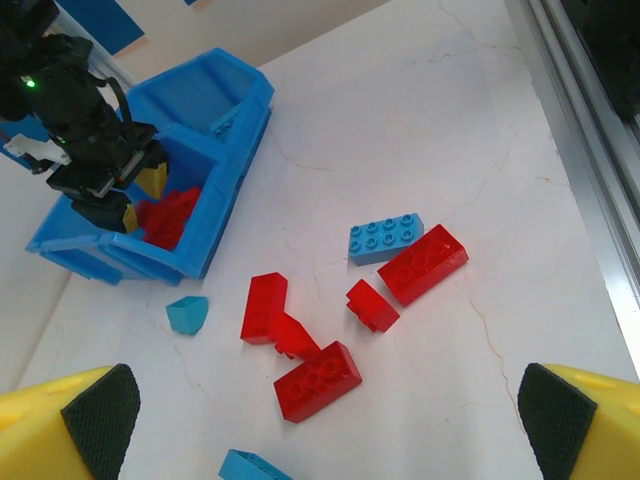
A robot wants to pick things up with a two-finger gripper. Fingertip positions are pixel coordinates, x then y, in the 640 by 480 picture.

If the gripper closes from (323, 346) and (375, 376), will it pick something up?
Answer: No

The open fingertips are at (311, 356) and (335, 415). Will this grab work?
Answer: No

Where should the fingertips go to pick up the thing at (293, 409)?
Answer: [[297, 436], [340, 335]]

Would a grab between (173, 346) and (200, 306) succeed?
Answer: No

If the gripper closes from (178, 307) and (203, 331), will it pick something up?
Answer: No

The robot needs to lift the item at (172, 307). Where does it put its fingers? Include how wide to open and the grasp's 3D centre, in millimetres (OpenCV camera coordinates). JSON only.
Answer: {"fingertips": [[163, 329], [220, 301]], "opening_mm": 82, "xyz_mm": [-141, 84, 429]}

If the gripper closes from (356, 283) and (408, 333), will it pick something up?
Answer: Yes

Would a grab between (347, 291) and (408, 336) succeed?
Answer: Yes

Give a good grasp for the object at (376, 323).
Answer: [[355, 333], [394, 291]]

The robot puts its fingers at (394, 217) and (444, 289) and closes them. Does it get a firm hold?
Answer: Yes

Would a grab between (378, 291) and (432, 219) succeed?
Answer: No

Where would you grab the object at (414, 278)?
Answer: [[365, 276], [408, 212]]

